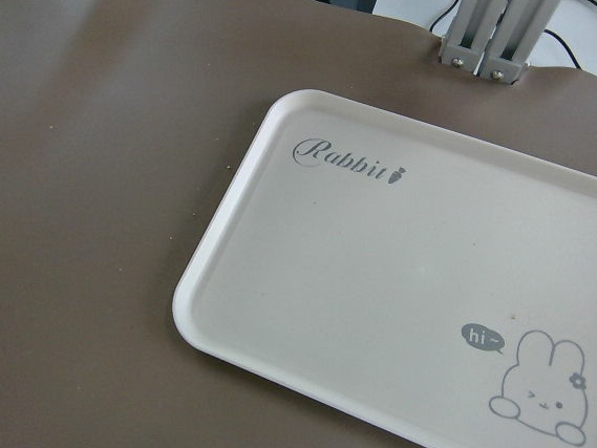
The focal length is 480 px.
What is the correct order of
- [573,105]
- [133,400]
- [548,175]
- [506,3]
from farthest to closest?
[573,105] > [548,175] > [506,3] > [133,400]

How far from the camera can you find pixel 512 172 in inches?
14.59

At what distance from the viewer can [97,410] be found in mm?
315

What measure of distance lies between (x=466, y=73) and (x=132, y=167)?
0.283 meters

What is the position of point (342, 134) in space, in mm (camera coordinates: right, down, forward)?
(35, -71, 389)

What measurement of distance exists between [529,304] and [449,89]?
0.600ft

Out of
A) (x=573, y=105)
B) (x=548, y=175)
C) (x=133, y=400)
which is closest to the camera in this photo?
(x=133, y=400)

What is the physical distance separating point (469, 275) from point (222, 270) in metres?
0.175

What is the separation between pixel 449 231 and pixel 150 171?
23.3 cm

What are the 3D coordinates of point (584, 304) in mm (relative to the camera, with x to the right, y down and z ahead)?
(195, 55, 331)

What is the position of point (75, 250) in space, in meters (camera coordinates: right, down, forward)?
(-0.166, 0.020, 0.359)

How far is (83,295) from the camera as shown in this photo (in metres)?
0.345

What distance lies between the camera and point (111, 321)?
337 mm

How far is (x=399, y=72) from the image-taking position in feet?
1.348

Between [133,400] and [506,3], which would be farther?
[506,3]

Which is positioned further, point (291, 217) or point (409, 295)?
point (291, 217)

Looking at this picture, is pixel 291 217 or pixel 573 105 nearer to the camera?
pixel 291 217

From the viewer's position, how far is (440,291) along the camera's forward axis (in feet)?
1.108

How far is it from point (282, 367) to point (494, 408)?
0.137m

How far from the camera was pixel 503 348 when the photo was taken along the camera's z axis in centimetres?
32.1

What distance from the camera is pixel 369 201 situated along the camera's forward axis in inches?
14.40

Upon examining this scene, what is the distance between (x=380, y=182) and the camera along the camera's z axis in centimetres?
37.2

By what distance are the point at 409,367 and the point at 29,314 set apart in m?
0.266
